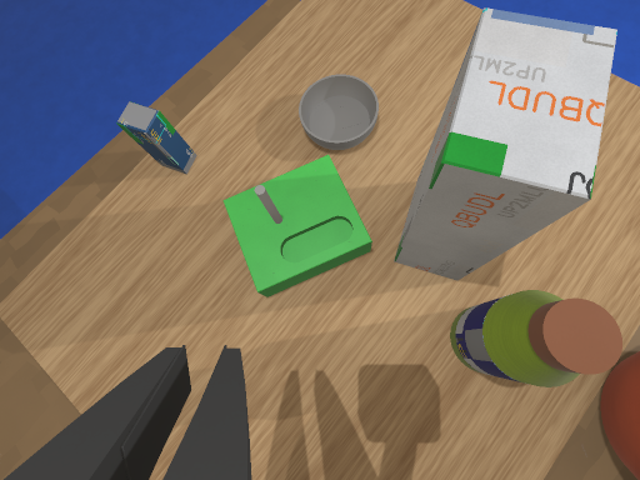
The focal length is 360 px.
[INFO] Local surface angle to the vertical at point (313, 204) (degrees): 90
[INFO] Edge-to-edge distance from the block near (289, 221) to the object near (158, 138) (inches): 2.4
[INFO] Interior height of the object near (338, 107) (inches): 0.7
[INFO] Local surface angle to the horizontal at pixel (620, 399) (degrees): 77
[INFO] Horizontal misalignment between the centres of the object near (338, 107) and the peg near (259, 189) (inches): 4.3
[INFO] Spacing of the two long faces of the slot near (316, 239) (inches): 0.8
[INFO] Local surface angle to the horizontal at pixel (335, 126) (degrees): 0
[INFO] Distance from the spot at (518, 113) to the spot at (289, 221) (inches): 6.6
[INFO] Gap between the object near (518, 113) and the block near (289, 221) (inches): 0.8
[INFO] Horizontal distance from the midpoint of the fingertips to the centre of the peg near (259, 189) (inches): 3.7
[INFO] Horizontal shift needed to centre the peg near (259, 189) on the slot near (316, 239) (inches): 1.3
